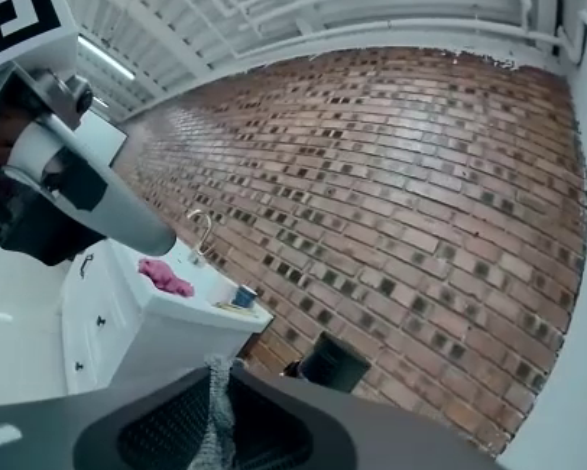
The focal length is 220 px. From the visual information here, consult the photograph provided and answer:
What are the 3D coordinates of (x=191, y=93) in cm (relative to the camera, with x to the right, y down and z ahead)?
(-111.8, -178.8, 226.9)

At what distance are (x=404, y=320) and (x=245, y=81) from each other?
6.591 feet

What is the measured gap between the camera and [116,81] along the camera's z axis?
9.945 feet

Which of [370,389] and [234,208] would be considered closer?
[370,389]

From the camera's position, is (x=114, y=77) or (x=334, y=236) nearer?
(x=334, y=236)

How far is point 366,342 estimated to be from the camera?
24.53 inches

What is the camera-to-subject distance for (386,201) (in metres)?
0.786

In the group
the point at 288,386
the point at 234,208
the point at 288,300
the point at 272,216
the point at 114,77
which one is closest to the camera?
the point at 288,386

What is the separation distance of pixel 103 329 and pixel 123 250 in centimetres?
23.9

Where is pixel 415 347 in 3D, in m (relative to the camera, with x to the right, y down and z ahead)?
(0.359, 0.298, 0.568)

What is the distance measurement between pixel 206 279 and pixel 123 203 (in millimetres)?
857

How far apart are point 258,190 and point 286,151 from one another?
24.8 centimetres

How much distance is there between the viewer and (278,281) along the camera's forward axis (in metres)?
0.819

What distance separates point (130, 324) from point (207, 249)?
0.684 metres

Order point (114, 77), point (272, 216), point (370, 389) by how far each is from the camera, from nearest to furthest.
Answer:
point (370, 389) < point (272, 216) < point (114, 77)

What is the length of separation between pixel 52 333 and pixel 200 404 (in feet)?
4.231

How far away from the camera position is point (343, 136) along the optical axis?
0.986 metres

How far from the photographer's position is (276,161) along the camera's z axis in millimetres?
1094

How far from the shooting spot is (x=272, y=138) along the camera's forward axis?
1.183 m

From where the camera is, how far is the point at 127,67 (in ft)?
8.811

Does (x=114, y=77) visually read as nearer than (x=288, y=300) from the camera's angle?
No

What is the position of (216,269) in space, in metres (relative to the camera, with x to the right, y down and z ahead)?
(-0.350, 0.158, 0.949)

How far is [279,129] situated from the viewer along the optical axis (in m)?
1.188
